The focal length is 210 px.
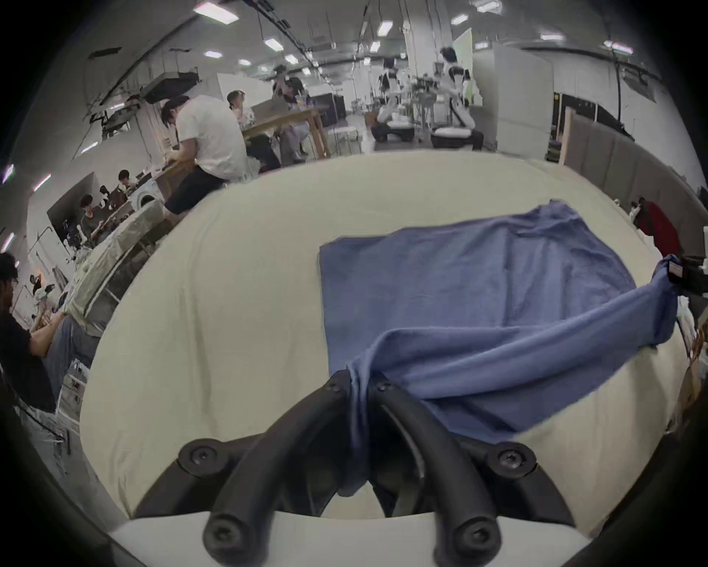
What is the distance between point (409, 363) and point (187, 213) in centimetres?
154.8

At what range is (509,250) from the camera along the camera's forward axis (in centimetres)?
28.1

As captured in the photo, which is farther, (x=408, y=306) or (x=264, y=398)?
(x=408, y=306)

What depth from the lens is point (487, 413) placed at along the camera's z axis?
0.410 feet

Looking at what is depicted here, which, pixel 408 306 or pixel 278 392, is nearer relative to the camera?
pixel 278 392

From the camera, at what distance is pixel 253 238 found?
42.5 cm

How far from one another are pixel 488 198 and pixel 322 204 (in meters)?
0.41

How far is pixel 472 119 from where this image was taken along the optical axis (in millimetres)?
1910

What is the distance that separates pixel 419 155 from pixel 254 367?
2.784ft

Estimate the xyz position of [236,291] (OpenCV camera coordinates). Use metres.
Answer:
(-0.195, 0.011, 0.315)

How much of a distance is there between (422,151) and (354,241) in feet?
2.27

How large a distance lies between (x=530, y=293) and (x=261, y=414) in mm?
361

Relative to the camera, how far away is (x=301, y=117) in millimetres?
1200

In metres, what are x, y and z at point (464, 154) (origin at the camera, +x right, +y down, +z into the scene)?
(0.460, -0.543, 0.696)

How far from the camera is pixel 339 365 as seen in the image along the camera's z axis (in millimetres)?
210

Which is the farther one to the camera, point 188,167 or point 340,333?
point 188,167

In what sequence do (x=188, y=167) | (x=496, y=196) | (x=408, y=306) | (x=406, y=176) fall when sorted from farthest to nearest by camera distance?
(x=188, y=167)
(x=406, y=176)
(x=496, y=196)
(x=408, y=306)

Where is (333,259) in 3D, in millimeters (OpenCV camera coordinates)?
(-32, -37, 318)

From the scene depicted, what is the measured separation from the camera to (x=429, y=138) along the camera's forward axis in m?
2.71

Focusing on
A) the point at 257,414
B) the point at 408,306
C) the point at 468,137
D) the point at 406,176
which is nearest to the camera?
the point at 257,414

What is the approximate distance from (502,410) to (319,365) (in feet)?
0.60

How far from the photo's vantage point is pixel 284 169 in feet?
2.68

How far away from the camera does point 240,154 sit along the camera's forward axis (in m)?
1.11
